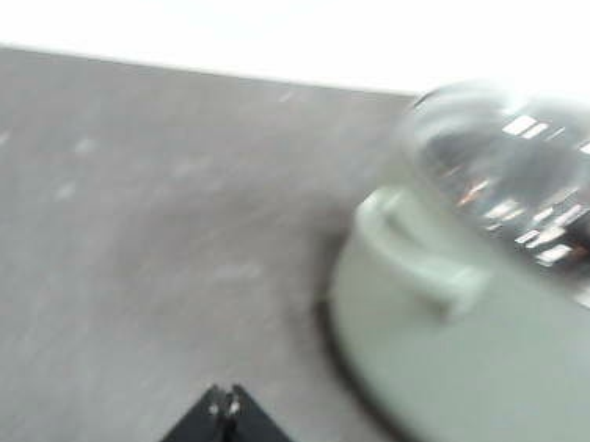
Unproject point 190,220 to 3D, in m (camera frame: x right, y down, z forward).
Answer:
(-0.077, -0.001, 0.524)

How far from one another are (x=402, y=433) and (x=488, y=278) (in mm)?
124

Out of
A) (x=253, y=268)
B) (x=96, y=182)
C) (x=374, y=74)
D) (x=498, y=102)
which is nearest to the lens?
(x=498, y=102)

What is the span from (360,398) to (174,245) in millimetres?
169

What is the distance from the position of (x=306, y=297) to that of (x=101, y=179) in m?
0.187

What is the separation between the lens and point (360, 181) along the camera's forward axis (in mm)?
647

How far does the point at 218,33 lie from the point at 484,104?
0.390 metres

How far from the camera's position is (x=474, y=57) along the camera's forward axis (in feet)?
2.896

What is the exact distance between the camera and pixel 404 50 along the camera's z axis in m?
0.850

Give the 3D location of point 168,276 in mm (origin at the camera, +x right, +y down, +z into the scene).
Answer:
(-83, 36, 460)

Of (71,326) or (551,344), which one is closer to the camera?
(551,344)

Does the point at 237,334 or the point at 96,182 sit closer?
the point at 237,334

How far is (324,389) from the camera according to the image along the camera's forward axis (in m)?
0.411

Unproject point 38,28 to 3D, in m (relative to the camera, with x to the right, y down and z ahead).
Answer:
(-0.256, -0.192, 0.707)

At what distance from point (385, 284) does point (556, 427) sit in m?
0.101

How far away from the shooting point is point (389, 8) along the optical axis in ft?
2.667

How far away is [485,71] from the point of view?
90.0 centimetres

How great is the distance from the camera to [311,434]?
1.246 ft

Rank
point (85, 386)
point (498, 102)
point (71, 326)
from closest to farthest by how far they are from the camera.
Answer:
point (85, 386) → point (71, 326) → point (498, 102)

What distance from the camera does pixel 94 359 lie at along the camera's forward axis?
1.246ft

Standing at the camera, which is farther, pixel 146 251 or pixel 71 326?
pixel 146 251

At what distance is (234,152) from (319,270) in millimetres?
170

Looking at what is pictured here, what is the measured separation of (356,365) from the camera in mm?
395
